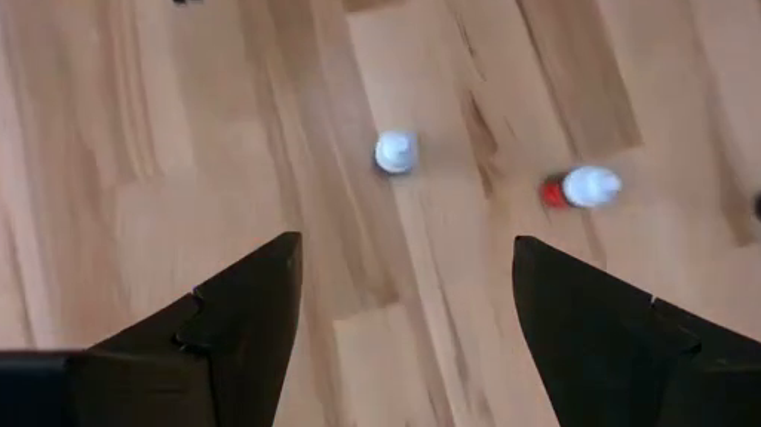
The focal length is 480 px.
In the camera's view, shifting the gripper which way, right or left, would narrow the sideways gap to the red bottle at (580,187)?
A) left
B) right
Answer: B
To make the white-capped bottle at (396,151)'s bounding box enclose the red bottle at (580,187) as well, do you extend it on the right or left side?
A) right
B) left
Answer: A
